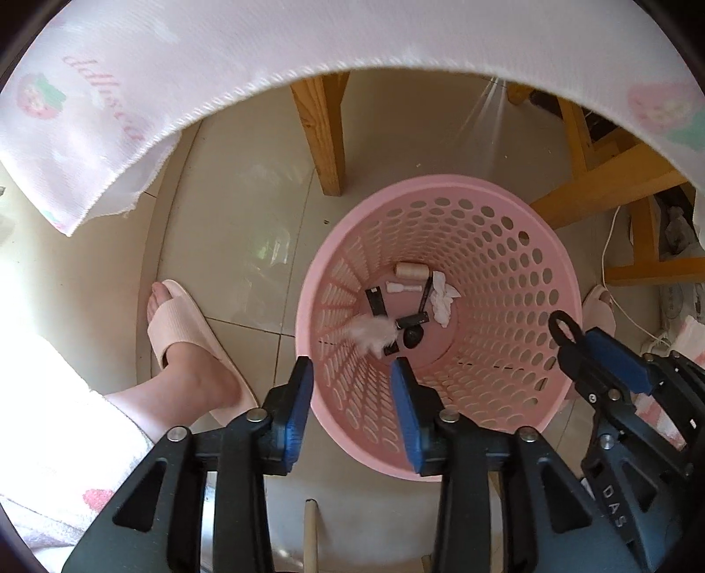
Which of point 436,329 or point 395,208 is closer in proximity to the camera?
point 395,208

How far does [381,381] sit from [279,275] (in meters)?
0.21

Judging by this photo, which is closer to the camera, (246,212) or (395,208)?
(395,208)

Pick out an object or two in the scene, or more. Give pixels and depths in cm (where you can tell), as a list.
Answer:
- tiled floor (247, 229): 39.8 cm
- blurred white tissue (372, 333): 38.7 cm
- pink printed tablecloth (132, 88)
- crumpled white tissue (443, 300): 38.4 cm
- pink perforated waste basket (520, 309): 25.5 cm
- pink slipper (185, 335): 34.2 cm

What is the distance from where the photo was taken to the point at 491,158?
39.8 centimetres

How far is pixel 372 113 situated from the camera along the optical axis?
0.40m

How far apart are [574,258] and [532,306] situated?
0.994ft

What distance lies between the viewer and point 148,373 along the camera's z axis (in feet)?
1.24

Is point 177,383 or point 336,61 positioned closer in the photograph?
point 336,61

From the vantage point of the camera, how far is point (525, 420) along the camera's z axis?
0.19 meters

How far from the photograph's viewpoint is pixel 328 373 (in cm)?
20.7

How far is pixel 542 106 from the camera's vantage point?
0.40m

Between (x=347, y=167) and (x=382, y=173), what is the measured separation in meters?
0.06

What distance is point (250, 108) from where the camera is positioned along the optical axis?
401 millimetres

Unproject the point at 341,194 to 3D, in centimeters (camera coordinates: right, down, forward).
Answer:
(-1.4, -15.4, 39.6)

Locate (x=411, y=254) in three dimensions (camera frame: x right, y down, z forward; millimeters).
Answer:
(80, -53, 351)

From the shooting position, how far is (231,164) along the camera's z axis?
39.9cm

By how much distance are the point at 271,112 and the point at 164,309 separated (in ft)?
1.28
